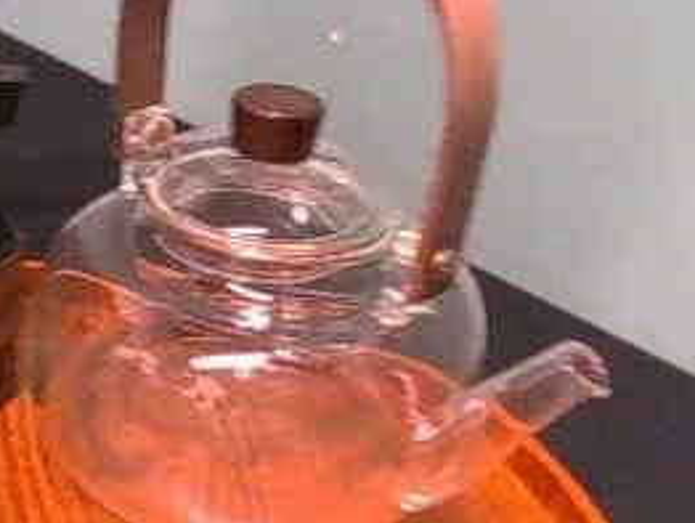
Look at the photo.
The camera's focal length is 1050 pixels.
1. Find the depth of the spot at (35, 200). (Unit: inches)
20.7 in
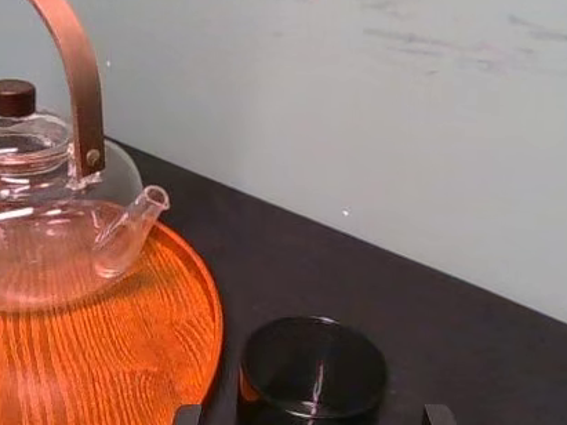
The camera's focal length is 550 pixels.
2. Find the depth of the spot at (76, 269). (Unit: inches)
12.4 in
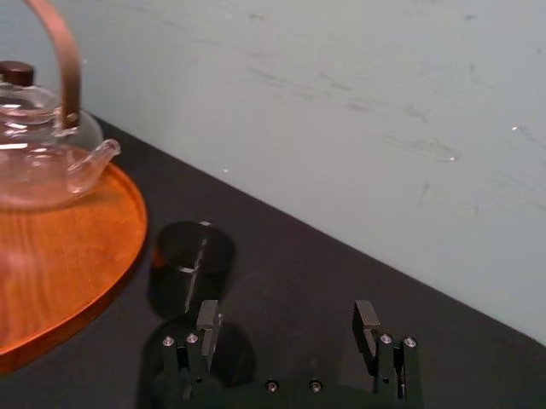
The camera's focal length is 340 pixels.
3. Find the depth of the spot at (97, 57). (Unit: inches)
20.5 in
